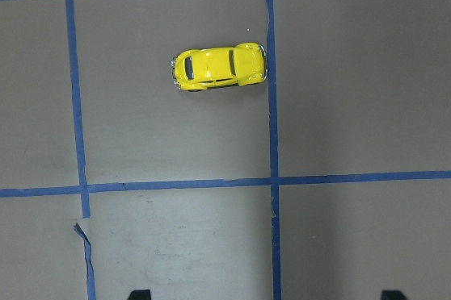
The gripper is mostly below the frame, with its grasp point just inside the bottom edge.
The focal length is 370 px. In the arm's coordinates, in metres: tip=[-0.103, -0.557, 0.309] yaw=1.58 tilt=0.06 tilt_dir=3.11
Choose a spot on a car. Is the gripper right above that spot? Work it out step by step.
Car: pixel (208, 68)
Where the gripper would land: (245, 197)
Offset right in the image ~ -0.040 m
Offset up in the image ~ 0.153 m
Image right, in the arm's axes = (cos(yaw), sin(yaw)) = (cos(1.58), sin(1.58)) = (-0.009, 1.000)
Image up, in the arm's axes = (-sin(yaw), cos(yaw)) = (-1.000, -0.009)
Move = offset right * image right + offset up * image up = -0.040 * (-0.009, 1.000) + 0.153 * (-1.000, -0.009) = (-0.153, -0.041) m
Target = tip + move = (-0.103, -0.557) + (-0.153, -0.041) = (-0.256, -0.598) m
Length of the move = sqrt((-0.153)**2 + (-0.041)**2) = 0.158 m
Lined up (within 0.02 m)? 0.158 >= 0.02, so no
